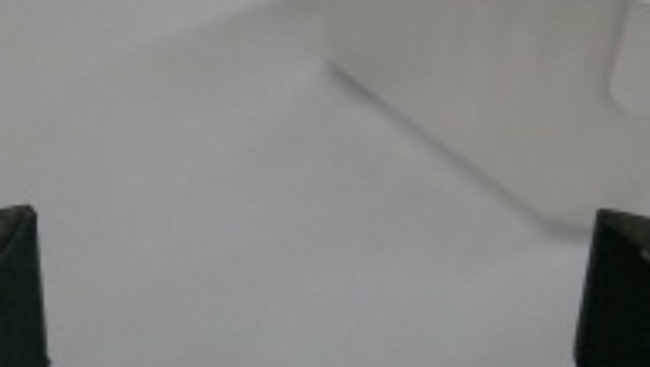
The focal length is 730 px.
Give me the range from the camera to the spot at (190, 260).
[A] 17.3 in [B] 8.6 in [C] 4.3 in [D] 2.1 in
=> [B]
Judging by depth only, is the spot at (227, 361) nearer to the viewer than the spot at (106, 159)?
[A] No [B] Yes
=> [B]
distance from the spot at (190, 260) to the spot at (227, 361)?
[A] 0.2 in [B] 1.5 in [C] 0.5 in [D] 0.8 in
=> [B]
